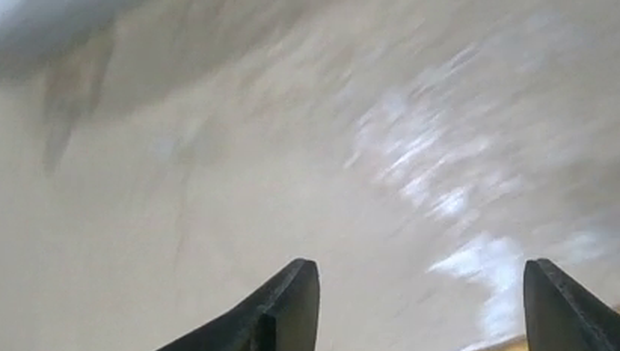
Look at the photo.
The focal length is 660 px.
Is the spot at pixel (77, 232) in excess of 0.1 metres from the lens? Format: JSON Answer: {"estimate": true}
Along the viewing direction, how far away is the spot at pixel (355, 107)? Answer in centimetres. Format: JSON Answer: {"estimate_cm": 23.8}
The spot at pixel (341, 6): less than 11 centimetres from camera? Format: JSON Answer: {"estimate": false}
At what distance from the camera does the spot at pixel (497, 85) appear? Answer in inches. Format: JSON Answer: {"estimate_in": 8.0}
